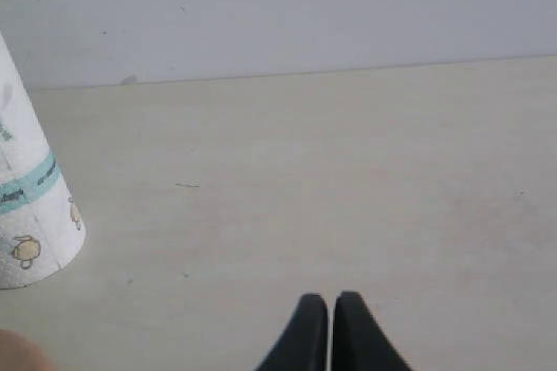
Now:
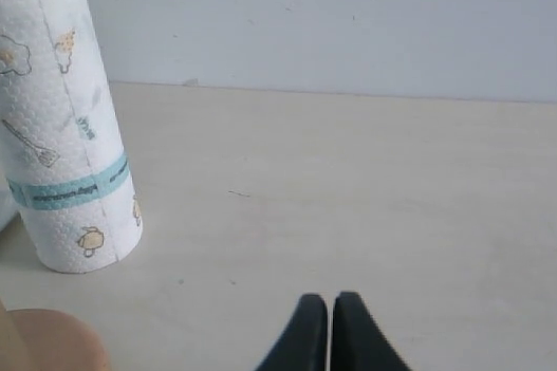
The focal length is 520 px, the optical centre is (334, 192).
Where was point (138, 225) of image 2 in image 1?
[80, 229]
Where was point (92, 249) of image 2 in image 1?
[29, 260]
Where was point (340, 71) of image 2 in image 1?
[283, 50]
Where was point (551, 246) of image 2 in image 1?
[509, 197]
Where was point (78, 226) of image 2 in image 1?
[9, 237]
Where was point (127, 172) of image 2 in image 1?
[57, 174]
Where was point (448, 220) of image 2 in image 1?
[405, 185]
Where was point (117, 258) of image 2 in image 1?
[60, 266]
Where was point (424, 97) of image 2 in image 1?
[371, 68]
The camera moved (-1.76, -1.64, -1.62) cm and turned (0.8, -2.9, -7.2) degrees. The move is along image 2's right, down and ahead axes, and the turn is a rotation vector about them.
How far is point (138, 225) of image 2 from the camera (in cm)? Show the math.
Match in image 1: (80, 229)
Lens distortion: small
Without the rotation = (80, 229) rotated by (-0.8, 2.9, 7.2) degrees = (109, 206)
Parallax in x = 109 - 138 = -29 px
Pixels from centre = 109 - 334 = -225 px
Depth = (focal length * move right - pixels from centre * move ahead) / parallax = (520 * (-1.76) - (-225) * (-1.62)) / (-29) = (-915.2 - 364.5) / (-29) = -1279.7 / (-29) = 44.1 cm
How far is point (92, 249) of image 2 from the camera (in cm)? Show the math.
Match in image 1: (29, 260)
Lens distortion: small
Without the rotation = (29, 260) rotated by (-0.8, 2.9, 7.2) degrees = (57, 229)
Parallax in x = 57 - 92 = -35 px
Pixels from centre = 57 - 334 = -277 px
Depth = (focal length * move right - pixels from centre * move ahead) / parallax = (520 * (-1.76) - (-277) * (-1.62)) / (-35) = (-915.2 - 448.74) / (-35) = -1363.94 / (-35) = 39.0 cm
